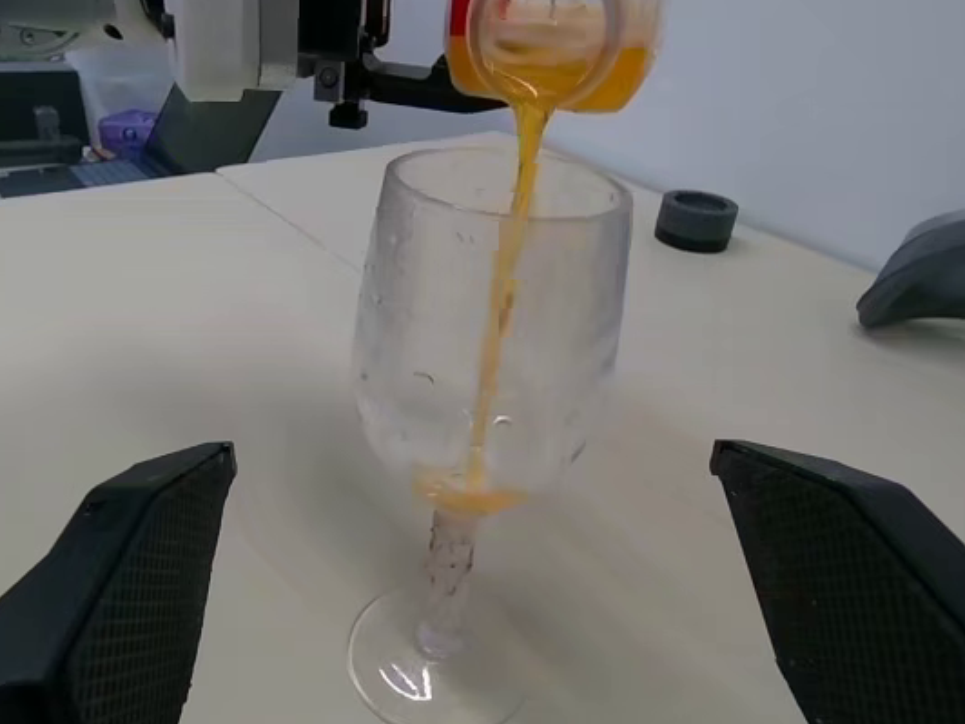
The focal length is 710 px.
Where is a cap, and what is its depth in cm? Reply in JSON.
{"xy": [695, 222], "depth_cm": 60.5}
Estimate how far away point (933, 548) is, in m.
0.067
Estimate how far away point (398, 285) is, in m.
0.173
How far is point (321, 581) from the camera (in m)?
0.283
